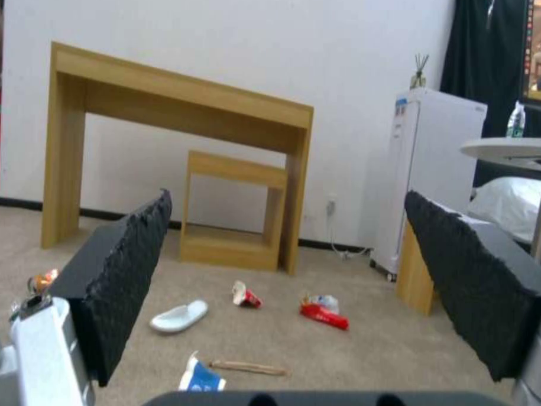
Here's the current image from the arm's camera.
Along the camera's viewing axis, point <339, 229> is 2.42 m out.
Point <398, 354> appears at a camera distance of 1.14 m.
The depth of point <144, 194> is 2.03 m.
